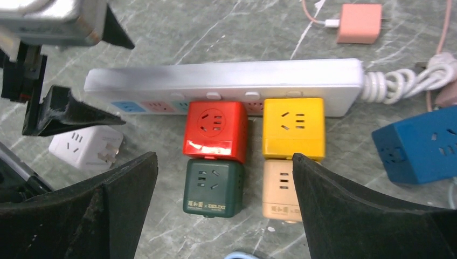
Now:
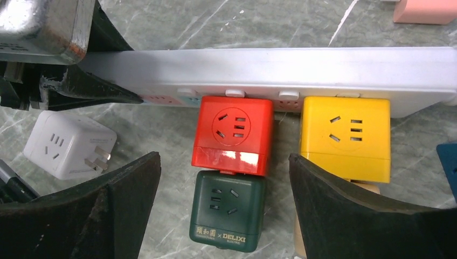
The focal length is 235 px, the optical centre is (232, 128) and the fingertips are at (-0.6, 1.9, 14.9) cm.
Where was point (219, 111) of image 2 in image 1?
[202, 111]
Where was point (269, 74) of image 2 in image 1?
[237, 79]
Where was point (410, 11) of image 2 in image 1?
[345, 34]
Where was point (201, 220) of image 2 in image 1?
[191, 196]
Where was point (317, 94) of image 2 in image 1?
[272, 94]
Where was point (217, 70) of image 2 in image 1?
[200, 77]
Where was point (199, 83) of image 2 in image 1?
[186, 88]
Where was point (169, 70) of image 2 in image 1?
[163, 79]
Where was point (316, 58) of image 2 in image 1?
[270, 68]
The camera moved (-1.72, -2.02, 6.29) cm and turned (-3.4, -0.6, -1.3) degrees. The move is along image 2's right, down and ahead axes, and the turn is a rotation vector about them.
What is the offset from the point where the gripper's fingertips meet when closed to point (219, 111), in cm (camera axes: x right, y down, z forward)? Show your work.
In image 1: (202, 111)
Lens distortion: small
Corrected for the turn = (202, 111) rotated by (3.4, 0.6, 1.3) degrees = (205, 96)
Parallax in y = 96 - 111 = -15 px
Pixels from centre = 96 - 128 = -32 px
Depth = (focal length × move down - pixels from centre × move ahead) / parallax = (235 × (-2.02) - (-32) × 6.29) / (-15) = (-474.7 - (-201.28)) / (-15) = -273.42 / (-15) = 18.2 cm
Right of the camera = (x - centre x) × depth / focal length = (219 - 232) × 18.2 / 235 = -1.0 cm
Down from the camera = (y - centre y) × depth / focal length = (111 - 128) × 18.2 / 235 = -1.3 cm
Offset = (right, down, depth) - fingertips = (-1.0, -1.3, 18.2) - (-0.6, 1.9, 14.9) = (-0.4, -3.2, 3.3) cm
Between the fingers? no
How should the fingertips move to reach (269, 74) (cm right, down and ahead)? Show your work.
In image 1: (237, 79)
Lens distortion: small
Corrected for the turn = (237, 79) rotated by (3.4, 0.6, 1.3) degrees = (241, 64)
Parallax in x = 241 - 269 = -28 px
Pixels from centre = 241 - 232 = 9 px
Depth = (focal length × move right - pixels from centre × move ahead) / parallax = (235 × (-1.72) - 9 × 6.29) / (-28) = (-404.2 - 56.61) / (-28) = -460.81 / (-28) = 16.5 cm
Right of the camera = (x - centre x) × depth / focal length = (269 - 232) × 16.5 / 235 = 2.6 cm
Down from the camera = (y - centre y) × depth / focal length = (74 - 128) × 16.5 / 235 = -3.8 cm
Offset = (right, down, depth) - fingertips = (2.6, -3.8, 16.5) - (-0.6, 1.9, 14.9) = (3.2, -5.7, 1.6) cm
Between the fingers? no
